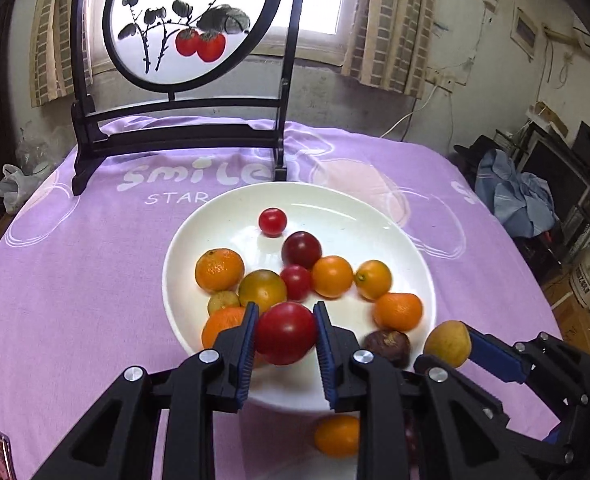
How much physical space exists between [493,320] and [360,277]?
8.29 inches

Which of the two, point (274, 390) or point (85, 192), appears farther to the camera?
point (85, 192)

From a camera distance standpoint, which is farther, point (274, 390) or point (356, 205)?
point (356, 205)

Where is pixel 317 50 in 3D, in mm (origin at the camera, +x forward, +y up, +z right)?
(747, 723, 94)

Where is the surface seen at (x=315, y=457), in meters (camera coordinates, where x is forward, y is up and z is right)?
(0.131, -0.159, 0.017)

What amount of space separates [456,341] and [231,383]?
4.09 inches

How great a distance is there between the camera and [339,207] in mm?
305

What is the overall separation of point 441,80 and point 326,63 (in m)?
0.56

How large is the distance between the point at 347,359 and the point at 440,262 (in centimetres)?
26.9

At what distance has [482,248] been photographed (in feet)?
1.05

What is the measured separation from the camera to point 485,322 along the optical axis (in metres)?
0.23

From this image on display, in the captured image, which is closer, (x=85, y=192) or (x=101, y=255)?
(x=101, y=255)

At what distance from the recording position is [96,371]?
0.14m

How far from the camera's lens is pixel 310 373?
0.17 m

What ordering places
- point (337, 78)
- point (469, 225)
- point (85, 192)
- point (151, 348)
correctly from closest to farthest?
point (151, 348)
point (85, 192)
point (469, 225)
point (337, 78)

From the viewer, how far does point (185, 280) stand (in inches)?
7.97

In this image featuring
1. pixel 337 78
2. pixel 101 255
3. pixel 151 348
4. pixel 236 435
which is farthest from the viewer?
pixel 337 78

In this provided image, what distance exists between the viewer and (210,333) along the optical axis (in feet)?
0.48

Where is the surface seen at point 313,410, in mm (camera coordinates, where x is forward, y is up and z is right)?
(130, -107, 13)

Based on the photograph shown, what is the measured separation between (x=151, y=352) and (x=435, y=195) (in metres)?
0.47

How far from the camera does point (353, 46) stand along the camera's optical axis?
654 mm

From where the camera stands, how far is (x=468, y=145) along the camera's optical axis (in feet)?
3.48

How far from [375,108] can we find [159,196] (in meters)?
0.98
